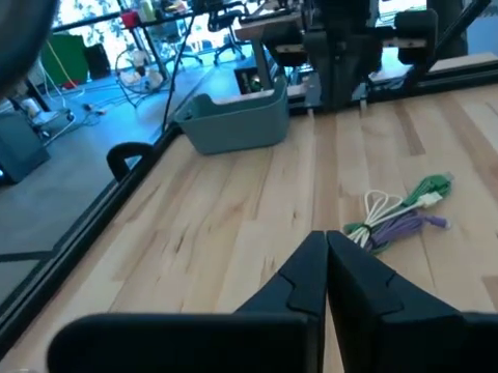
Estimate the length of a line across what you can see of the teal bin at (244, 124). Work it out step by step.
Physical size ≈ 19.8 cm
Edge pixels: (184, 131), (287, 108)
Size in pixels = √((287 − 184)² + (131 − 108)²) = 106 px
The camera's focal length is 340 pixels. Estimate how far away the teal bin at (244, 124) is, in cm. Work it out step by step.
Depth = focal length × physical size ÷ size in pixels = 340 × 19.8 ÷ 106 = 63.5 cm
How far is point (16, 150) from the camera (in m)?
3.21
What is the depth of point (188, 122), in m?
0.62
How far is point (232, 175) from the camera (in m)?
0.58
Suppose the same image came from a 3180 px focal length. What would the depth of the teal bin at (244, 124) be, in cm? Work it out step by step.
Depth = focal length × physical size ÷ size in pixels = 3180 × 19.8 ÷ 106 = 594.0 cm
